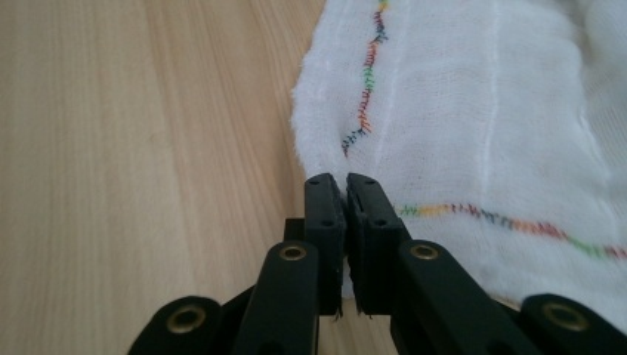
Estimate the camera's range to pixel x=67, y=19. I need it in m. 0.163 meters
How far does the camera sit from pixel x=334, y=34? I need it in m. 0.160 meters
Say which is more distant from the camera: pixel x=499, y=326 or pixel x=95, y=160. pixel x=95, y=160
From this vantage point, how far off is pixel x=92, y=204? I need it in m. 0.125 meters
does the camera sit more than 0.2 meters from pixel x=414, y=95 no
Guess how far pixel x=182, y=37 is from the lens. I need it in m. 0.160 meters
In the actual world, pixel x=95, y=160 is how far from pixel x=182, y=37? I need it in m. 0.073 meters
